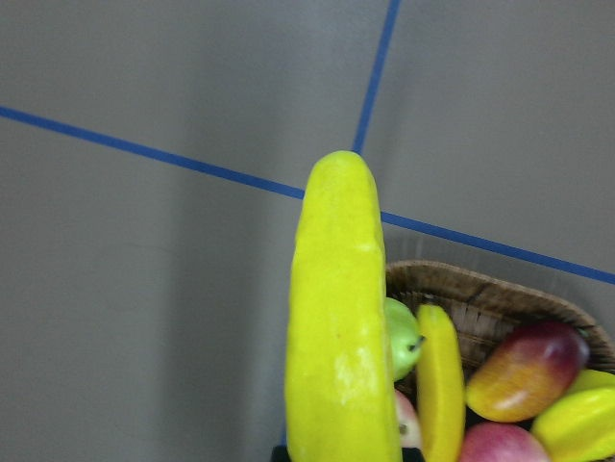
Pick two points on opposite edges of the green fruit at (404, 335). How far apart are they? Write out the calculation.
True span ≈ 5.9 cm
Opposite edges: (400, 302), (410, 370)
Apparent span = √((410 − 400)² + (370 − 302)²) = 69 px
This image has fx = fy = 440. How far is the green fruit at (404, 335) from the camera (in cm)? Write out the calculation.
Depth = focal length × true span ÷ apparent span = 440 × 5.9 ÷ 69 = 37.6 cm
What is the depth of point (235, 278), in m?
0.458
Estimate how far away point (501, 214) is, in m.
0.451
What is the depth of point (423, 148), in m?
0.449
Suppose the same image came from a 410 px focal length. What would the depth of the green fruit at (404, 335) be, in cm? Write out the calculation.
Depth = focal length × true span ÷ apparent span = 410 × 5.9 ÷ 69 = 35.1 cm
